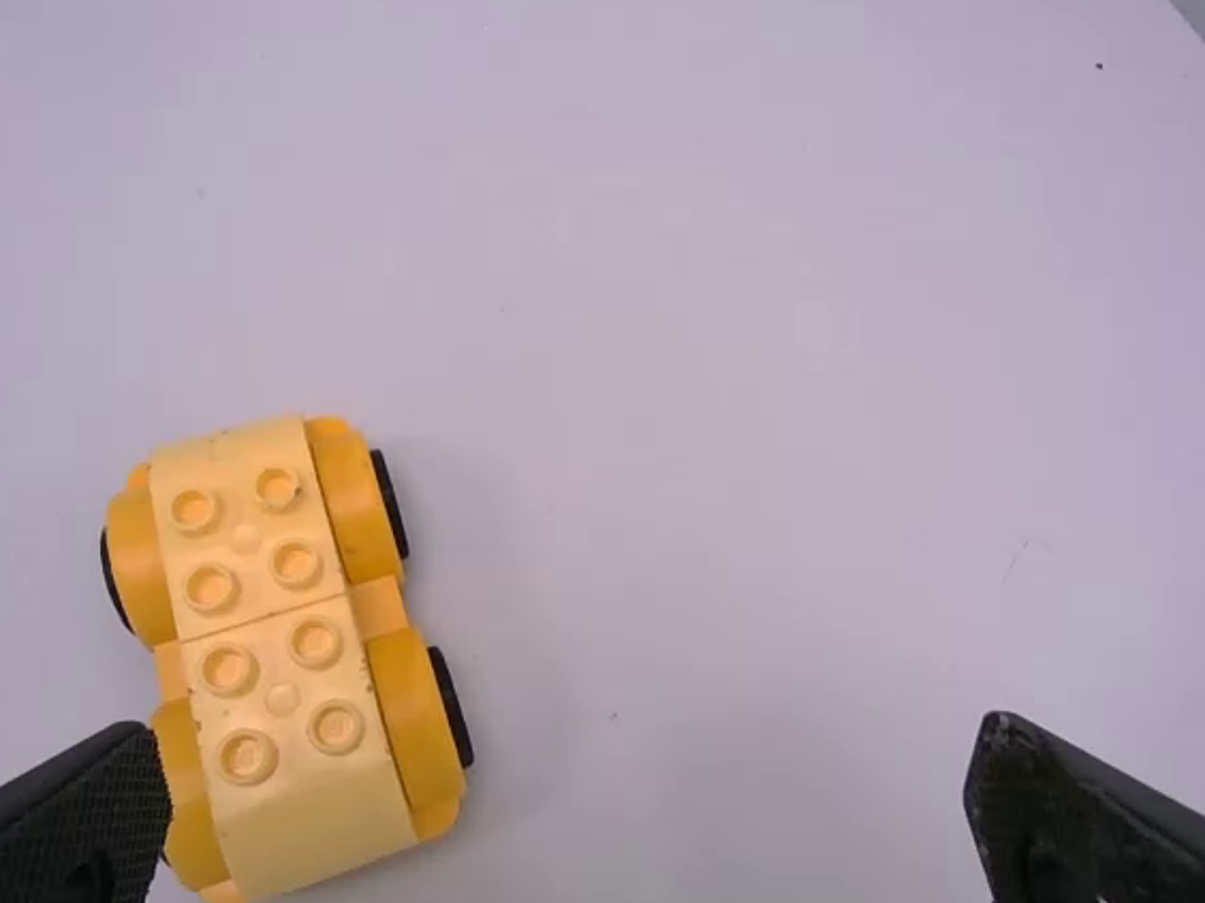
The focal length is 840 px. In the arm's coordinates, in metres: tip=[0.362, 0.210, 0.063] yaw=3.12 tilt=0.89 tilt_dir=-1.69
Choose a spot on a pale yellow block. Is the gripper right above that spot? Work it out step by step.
Pale yellow block: at (244, 532)
Where the gripper would land: (511, 801)
Offset right in the picture ≈ -0.055 m
Offset up in the picture ≈ 0.047 m
Picture right, in the arm's axes = (cos(yaw), sin(yaw)) = (cos(3.12), sin(3.12)) = (-1.000, 0.022)
Picture up, in the arm's axes = (-sin(yaw), cos(yaw)) = (-0.022, -1.000)
Move = offset right * picture right + offset up * picture up = -0.055 * (-1.000, 0.022) + 0.047 * (-0.022, -1.000) = (0.054, -0.048) m
Goal = tip + move = (0.362, 0.210) + (0.054, -0.048) = (0.416, 0.162) m
Length of the move = sqrt(0.054^2 + (-0.048)^2) = 0.072 m
Lined up (within 0.02 m)? 0.072 >= 0.02, so no
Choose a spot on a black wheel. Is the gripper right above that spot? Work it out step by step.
Black wheel: at (377, 457)
Where the gripper would land: (511, 801)
Offset right in the picture ≈ -0.033 m
Offset up in the picture ≈ 0.071 m
Picture right, in the arm's axes = (cos(yaw), sin(yaw)) = (cos(3.12), sin(3.12)) = (-1.000, 0.022)
Picture up, in the arm's axes = (-sin(yaw), cos(yaw)) = (-0.022, -1.000)
Move = offset right * picture right + offset up * picture up = -0.033 * (-1.000, 0.022) + 0.071 * (-0.022, -1.000) = (0.031, -0.072) m
Goal = tip + move = (0.362, 0.210) + (0.031, -0.072) = (0.393, 0.138) m
Length of the move = sqrt(0.031^2 + (-0.072)^2) = 0.078 m
Lined up (within 0.02 m)? 0.078 >= 0.02, so no
